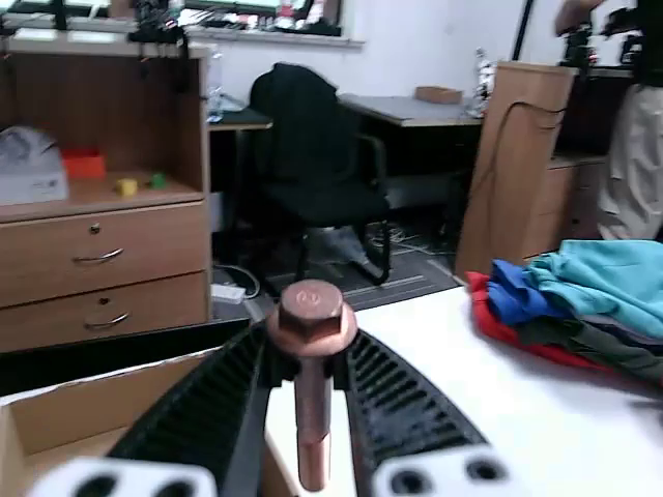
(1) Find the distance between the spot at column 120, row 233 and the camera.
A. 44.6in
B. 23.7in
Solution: A
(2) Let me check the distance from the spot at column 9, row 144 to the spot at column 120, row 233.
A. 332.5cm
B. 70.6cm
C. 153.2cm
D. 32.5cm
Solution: D
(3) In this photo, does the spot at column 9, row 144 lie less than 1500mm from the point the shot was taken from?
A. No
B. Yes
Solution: B
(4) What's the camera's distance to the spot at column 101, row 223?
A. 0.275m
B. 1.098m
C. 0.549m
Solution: B
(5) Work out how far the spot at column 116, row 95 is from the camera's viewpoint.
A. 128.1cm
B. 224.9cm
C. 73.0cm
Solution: A
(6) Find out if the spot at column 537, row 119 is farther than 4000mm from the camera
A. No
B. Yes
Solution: A
